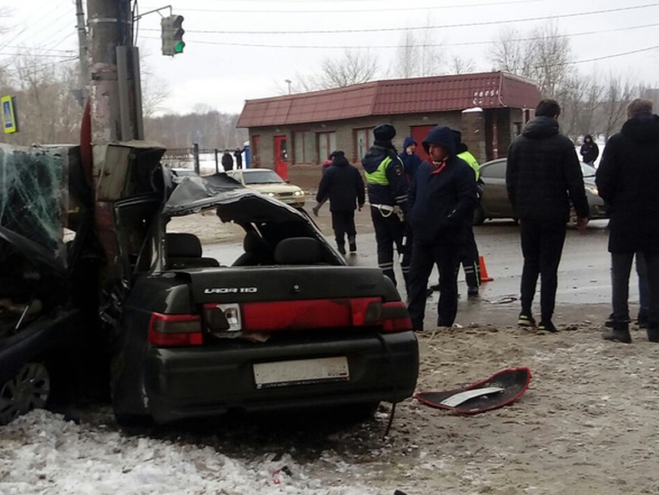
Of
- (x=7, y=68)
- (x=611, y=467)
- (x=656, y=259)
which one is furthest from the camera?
(x=7, y=68)

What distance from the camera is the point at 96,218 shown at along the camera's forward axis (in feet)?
18.7

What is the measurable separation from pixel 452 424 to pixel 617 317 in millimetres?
2507

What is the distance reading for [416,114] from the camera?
3603 centimetres

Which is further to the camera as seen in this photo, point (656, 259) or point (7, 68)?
point (7, 68)

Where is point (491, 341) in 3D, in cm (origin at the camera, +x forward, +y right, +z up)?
(797, 134, -78)

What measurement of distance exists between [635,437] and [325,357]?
1827 millimetres

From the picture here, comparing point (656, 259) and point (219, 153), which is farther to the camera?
point (219, 153)

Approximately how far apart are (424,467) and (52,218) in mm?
2671

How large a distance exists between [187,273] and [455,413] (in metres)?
2.05

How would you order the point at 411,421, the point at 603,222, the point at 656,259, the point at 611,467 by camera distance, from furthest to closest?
1. the point at 603,222
2. the point at 656,259
3. the point at 411,421
4. the point at 611,467

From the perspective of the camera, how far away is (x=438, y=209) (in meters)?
8.18

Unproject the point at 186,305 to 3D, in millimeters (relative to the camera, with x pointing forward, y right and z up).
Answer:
(4809, -717, -293)

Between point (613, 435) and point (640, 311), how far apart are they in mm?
3057

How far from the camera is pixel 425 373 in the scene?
7.03 metres

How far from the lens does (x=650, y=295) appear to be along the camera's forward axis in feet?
25.0

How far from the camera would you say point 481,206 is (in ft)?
65.5

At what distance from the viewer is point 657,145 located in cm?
763

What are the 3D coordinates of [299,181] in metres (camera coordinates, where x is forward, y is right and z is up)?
(41.37, -1.31, 2.82)

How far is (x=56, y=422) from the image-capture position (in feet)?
16.8

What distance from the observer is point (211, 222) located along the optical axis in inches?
911

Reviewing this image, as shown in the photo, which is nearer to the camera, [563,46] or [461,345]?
[461,345]

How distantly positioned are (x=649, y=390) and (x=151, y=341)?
3.38 meters
